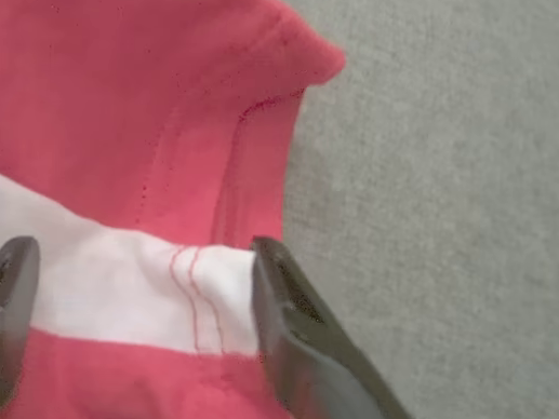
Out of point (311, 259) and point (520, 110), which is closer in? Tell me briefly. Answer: The closer one is point (311, 259).
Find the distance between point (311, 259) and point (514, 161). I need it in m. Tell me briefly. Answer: It comes to 0.089 m.
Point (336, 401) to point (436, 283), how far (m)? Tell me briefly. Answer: I'd say 0.089 m.
